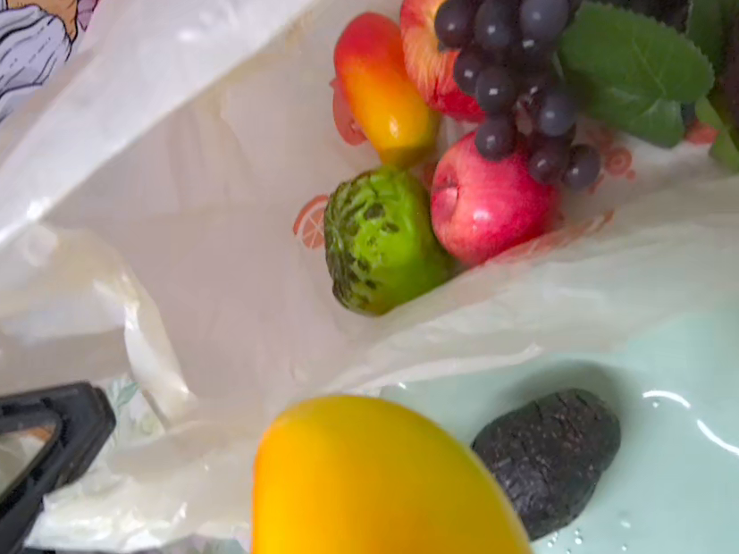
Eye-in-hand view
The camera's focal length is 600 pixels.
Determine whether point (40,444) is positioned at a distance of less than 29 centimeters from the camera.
yes
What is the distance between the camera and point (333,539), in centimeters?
8 centimeters
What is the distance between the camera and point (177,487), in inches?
8 inches
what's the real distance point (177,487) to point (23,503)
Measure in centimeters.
5 centimeters
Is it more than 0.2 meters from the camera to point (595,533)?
yes
